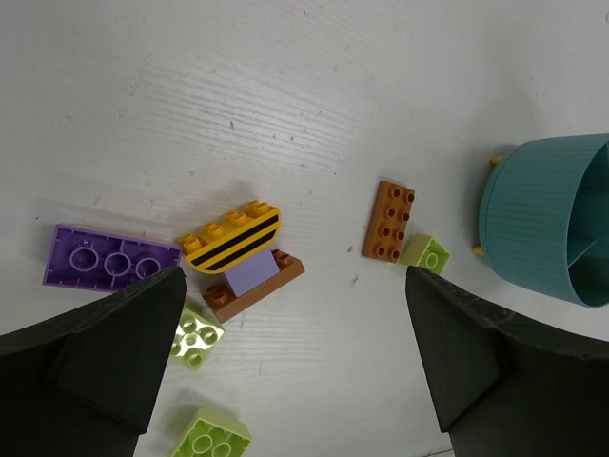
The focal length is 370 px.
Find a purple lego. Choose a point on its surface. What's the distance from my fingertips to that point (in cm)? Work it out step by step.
Where the fingertips would meet: pixel (292, 274), depth ≈ 14.9 cm
Purple lego: pixel (259, 267), depth ≈ 23.0 cm
Ahead = object depth - fingertip depth = 23.0 - 14.9 = 8.1 cm
Right of the fingertips ≈ -2.4 cm
Down from the fingertips ≈ 0.4 cm
Total distance = √(ahead² + right² + down²) = √(8.1² + (-2.4)² + 0.4²) = 8.5 cm
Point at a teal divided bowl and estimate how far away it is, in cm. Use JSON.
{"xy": [544, 205], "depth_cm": 28.4}
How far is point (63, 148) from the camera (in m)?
0.198
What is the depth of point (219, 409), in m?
0.267
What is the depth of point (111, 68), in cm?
20.3
